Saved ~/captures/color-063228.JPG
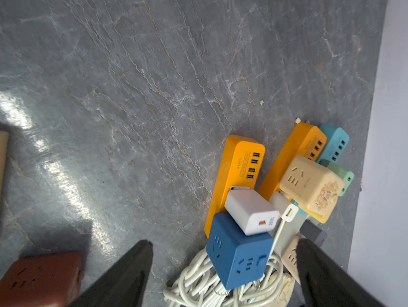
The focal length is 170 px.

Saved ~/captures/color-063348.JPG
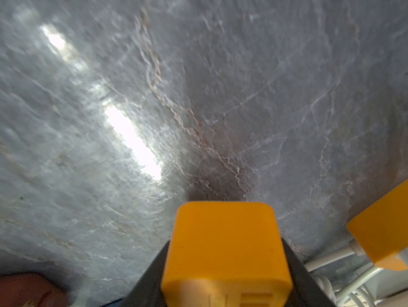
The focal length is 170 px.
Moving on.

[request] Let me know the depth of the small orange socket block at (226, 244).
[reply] 6.7 centimetres
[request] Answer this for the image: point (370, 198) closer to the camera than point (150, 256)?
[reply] no
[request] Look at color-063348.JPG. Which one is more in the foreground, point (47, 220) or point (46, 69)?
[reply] point (46, 69)
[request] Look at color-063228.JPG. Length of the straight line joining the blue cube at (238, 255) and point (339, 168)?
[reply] 20.4 centimetres
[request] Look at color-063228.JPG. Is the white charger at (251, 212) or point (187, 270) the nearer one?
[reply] the white charger at (251, 212)
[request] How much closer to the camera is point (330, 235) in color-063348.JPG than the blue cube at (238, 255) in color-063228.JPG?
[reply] 4.0 centimetres
